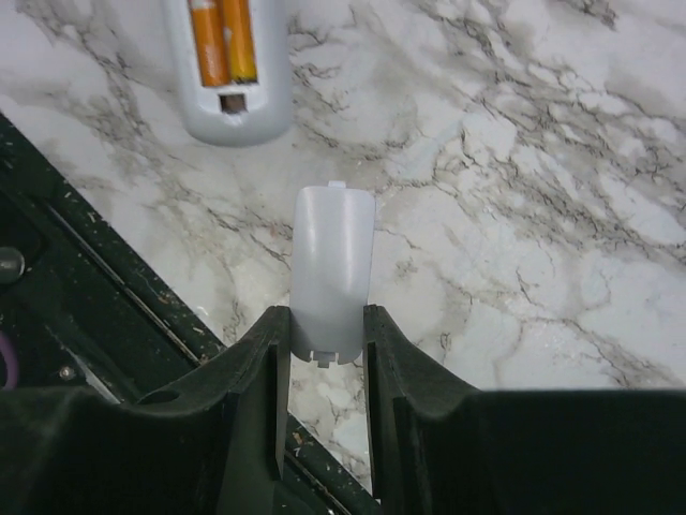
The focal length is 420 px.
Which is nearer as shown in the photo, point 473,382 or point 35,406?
point 35,406

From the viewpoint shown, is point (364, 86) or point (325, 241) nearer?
point (325, 241)

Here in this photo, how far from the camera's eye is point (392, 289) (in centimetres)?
31.8

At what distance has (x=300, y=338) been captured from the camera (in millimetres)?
153

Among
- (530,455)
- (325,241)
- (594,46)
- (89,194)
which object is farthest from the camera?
(89,194)

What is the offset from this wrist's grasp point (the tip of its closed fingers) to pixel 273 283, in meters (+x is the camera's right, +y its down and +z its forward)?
(-0.050, -0.001, 0.178)

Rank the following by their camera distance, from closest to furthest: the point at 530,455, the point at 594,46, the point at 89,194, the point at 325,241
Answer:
the point at 530,455 → the point at 325,241 → the point at 594,46 → the point at 89,194

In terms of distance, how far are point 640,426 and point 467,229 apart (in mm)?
293

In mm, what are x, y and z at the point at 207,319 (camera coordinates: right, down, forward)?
(-109, 47, 331)

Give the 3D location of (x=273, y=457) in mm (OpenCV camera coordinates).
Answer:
(-17, 47, 100)

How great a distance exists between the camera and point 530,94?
31.2 centimetres

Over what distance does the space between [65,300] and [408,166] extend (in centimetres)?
29.7

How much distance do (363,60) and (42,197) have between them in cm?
28.7

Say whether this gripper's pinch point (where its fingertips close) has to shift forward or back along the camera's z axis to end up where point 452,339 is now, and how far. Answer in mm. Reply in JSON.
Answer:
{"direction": "forward", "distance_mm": 165}

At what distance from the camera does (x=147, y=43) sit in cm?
33.9

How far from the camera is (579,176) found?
30.8 centimetres

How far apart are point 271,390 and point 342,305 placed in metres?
0.06

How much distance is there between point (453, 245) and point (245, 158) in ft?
0.57

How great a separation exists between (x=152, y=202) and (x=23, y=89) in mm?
150

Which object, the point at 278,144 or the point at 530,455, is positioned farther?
the point at 278,144

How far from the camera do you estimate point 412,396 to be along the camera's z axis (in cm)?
7.0

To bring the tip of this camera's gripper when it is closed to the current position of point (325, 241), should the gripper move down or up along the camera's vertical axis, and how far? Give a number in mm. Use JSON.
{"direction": "up", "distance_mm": 26}

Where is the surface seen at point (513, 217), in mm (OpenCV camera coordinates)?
(125, -32, 312)

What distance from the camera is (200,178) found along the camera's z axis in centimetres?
33.3

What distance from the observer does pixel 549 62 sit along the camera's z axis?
31.1 centimetres

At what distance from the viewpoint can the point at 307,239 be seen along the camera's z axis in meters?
0.15

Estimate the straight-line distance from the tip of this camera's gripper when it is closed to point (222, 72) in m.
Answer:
0.10
